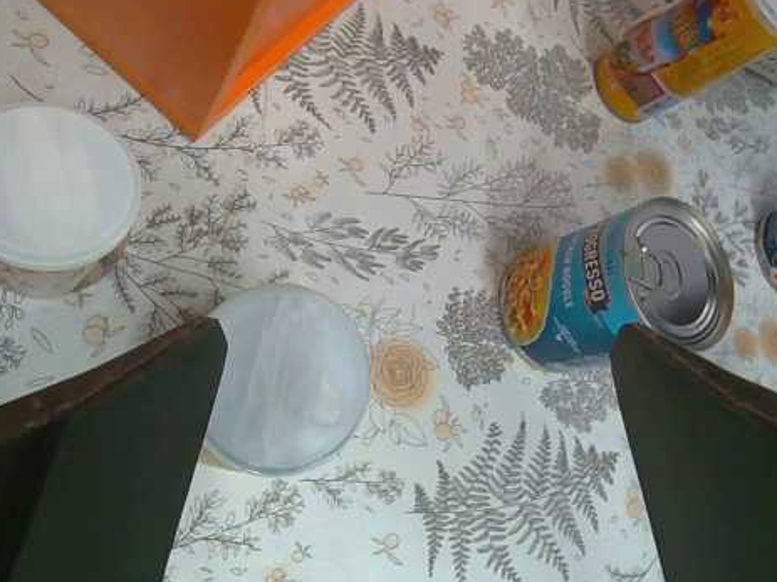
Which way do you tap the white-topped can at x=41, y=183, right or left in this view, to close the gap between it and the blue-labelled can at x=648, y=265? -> right
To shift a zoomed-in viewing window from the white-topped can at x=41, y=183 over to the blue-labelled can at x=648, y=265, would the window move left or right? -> right
